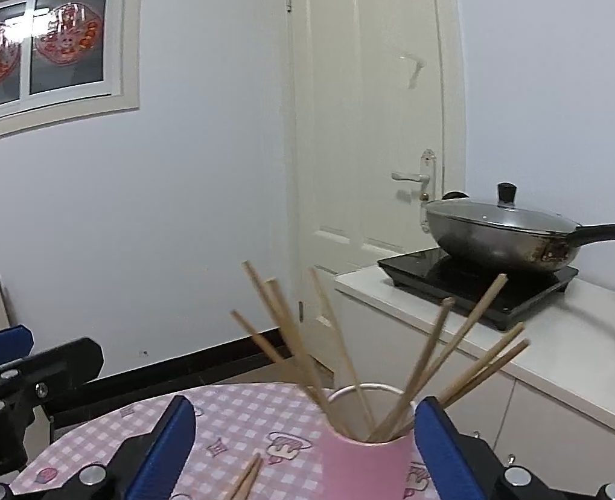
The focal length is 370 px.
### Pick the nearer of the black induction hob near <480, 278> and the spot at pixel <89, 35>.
black induction hob near <480, 278>

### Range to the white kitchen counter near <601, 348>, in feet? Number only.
1.4

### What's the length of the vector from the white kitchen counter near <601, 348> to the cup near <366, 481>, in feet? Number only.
1.4

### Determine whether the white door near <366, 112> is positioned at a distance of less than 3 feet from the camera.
no

